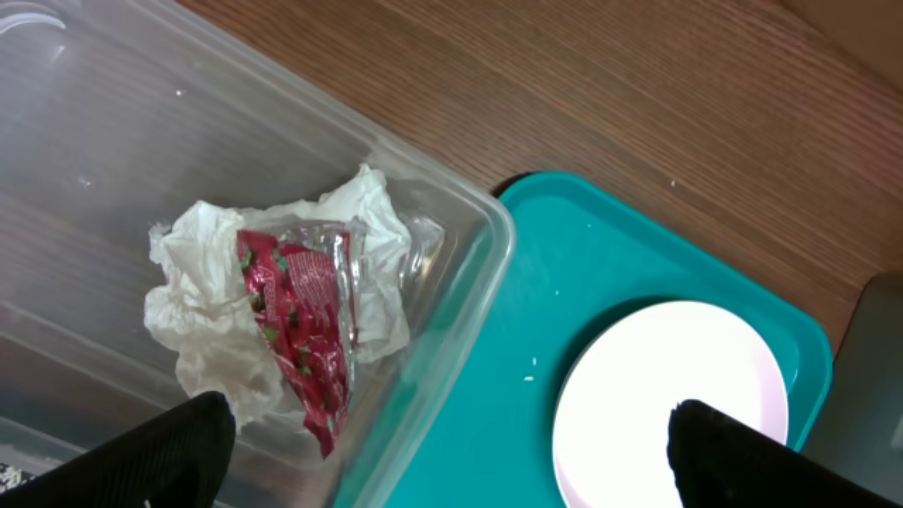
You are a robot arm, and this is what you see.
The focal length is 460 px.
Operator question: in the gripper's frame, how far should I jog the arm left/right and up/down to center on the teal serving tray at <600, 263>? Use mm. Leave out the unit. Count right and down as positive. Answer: (106, 77)
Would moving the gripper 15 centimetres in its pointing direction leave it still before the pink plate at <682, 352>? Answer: Yes
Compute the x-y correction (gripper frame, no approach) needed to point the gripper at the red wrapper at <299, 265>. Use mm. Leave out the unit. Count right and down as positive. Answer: (-79, 37)
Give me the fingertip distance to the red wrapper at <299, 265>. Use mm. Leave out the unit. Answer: 164
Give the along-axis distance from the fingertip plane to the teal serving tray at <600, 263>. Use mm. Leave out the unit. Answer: 223
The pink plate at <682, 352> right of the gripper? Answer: Yes
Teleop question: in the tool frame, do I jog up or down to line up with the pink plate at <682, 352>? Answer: down
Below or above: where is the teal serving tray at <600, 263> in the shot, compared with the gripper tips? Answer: Above
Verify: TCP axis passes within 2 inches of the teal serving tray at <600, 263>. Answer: No
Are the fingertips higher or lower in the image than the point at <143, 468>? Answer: Higher
